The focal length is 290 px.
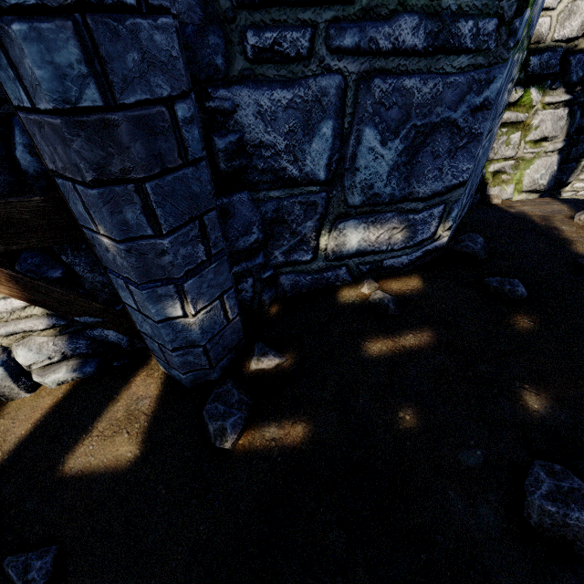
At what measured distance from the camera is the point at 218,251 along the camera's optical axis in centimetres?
163

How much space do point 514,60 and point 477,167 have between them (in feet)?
2.77

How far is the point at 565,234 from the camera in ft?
9.63

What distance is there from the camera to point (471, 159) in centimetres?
221

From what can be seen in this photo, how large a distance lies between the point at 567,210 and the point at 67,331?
17.3 feet

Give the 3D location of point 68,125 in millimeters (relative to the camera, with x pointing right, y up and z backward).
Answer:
(-768, 573, -1005)

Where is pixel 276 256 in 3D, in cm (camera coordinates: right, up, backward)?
(-12, 27, -221)

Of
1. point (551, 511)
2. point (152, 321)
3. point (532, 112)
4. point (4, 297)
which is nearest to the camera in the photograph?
point (551, 511)

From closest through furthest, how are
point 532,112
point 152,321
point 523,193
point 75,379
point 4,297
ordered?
point 152,321 < point 4,297 < point 75,379 < point 532,112 < point 523,193

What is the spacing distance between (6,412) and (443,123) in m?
3.70

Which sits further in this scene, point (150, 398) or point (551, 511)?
point (150, 398)

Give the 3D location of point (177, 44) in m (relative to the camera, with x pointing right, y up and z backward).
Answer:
(-0.43, 0.92, -1.09)

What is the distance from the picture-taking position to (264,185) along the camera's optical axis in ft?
6.09

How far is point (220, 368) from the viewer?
6.66 ft

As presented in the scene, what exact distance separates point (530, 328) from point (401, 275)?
3.14 feet

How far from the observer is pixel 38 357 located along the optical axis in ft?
6.86

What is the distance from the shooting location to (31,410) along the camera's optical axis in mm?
2178

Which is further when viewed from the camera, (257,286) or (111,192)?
(257,286)

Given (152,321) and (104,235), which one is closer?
(104,235)

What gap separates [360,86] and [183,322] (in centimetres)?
165

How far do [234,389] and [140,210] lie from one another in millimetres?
1165

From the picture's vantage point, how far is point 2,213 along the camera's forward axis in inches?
59.1

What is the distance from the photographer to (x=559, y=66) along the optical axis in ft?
12.5
